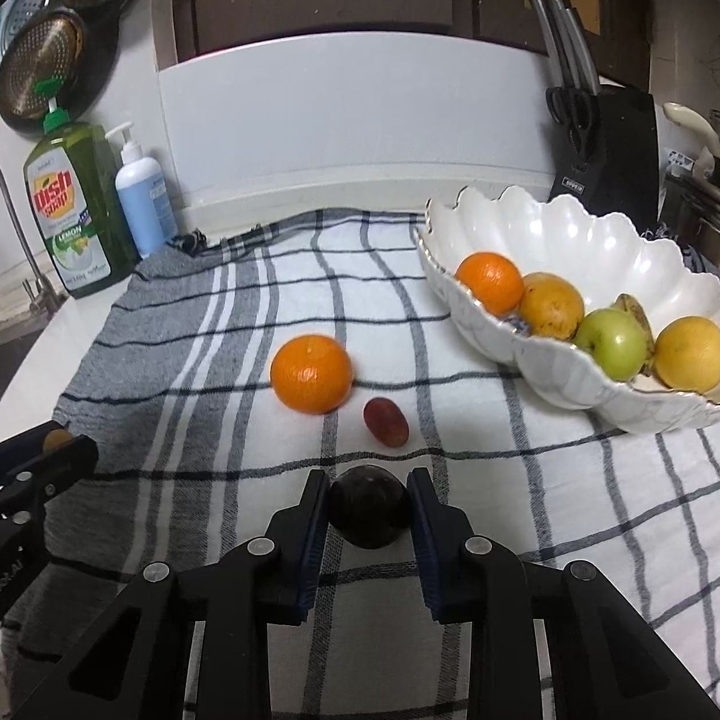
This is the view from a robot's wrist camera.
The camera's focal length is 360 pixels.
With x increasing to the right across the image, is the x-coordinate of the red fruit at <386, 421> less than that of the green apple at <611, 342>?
yes
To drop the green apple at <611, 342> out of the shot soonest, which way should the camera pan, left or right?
left
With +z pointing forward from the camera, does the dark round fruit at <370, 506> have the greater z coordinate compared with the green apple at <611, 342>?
no
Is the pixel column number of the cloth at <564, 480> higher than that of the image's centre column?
yes
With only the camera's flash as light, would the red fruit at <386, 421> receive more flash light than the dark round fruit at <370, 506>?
no
